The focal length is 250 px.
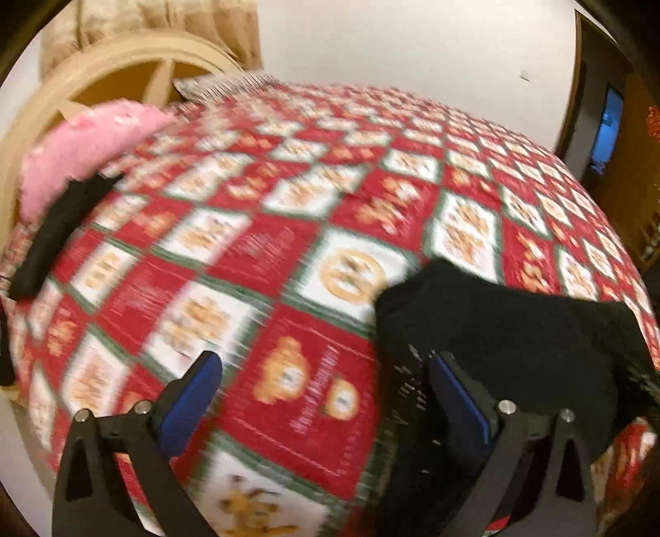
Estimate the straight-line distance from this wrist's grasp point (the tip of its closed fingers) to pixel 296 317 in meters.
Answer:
0.051

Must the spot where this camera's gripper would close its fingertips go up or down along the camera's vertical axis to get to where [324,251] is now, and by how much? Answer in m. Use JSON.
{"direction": "up", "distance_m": 0.061}

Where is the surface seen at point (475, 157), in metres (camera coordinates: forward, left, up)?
(0.399, -0.310, 0.251)

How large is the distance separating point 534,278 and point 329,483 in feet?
0.897

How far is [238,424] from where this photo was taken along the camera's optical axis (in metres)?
0.127

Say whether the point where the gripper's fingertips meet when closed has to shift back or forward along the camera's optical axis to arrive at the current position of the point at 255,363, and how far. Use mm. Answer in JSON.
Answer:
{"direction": "forward", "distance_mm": 23}

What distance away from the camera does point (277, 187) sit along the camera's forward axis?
0.303 metres

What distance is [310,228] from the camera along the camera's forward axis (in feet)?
0.799

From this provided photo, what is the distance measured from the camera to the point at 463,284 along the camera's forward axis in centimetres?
15.1

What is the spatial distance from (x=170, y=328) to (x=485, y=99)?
7.411 ft

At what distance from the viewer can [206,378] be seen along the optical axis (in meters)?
0.096

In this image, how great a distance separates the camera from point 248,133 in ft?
1.513

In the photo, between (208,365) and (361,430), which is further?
(361,430)

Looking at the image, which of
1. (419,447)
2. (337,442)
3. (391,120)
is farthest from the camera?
(391,120)

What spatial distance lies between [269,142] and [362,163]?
0.197m

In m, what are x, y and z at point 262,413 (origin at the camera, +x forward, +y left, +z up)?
(0.132, 0.036, -0.078)

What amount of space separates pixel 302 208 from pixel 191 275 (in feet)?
0.451

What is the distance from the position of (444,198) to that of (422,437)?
28.0 centimetres

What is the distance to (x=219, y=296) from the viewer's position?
0.627 ft

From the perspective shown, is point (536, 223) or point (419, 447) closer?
point (419, 447)

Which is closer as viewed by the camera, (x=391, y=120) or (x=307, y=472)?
(x=307, y=472)

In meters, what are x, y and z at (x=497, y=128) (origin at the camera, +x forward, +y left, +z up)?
(0.733, -0.746, 0.654)

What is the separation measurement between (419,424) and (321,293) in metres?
0.117

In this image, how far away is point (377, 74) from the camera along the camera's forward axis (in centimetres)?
139.8

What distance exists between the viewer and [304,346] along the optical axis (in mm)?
162

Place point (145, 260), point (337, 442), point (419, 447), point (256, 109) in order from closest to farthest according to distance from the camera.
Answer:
point (419, 447) → point (337, 442) → point (145, 260) → point (256, 109)

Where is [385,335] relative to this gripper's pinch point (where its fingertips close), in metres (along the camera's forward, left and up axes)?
(0.011, -0.037, 0.004)
